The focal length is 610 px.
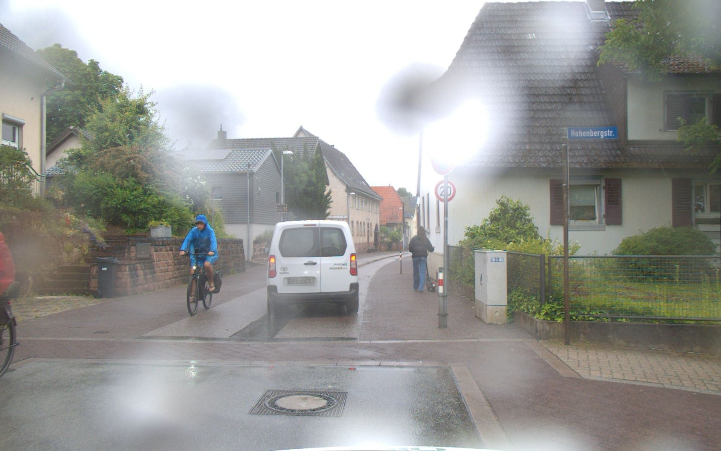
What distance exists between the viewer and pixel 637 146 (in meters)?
17.9

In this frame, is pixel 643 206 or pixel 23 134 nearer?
pixel 643 206

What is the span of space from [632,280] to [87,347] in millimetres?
12082

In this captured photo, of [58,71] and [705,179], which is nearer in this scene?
[705,179]

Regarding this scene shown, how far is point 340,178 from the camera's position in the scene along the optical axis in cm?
6528

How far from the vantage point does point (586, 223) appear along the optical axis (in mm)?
17254

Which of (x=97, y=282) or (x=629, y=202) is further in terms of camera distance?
(x=629, y=202)

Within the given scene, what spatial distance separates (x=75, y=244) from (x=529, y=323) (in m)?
12.8

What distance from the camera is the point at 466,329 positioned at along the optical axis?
8788mm

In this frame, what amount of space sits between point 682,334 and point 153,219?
16765 millimetres

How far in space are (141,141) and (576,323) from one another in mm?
21546

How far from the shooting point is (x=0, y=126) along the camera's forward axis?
17760 mm

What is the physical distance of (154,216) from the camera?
66.6 ft

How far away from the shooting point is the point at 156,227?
62.4ft

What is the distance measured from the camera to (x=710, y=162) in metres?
17.3

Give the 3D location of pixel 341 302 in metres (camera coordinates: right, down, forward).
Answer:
(-0.47, 1.44, 11.31)

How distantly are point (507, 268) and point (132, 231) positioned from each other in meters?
14.4

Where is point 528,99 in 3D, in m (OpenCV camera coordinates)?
(5.16, -3.71, 19.31)

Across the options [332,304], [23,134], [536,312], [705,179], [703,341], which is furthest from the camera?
[23,134]

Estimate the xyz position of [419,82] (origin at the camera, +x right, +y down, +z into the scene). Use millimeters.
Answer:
(843, -2093, 9573)

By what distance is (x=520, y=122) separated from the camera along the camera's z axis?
1868 cm

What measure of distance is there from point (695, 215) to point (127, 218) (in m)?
17.5

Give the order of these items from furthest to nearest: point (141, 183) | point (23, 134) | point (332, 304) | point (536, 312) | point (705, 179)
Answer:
point (141, 183) > point (23, 134) > point (705, 179) > point (332, 304) > point (536, 312)
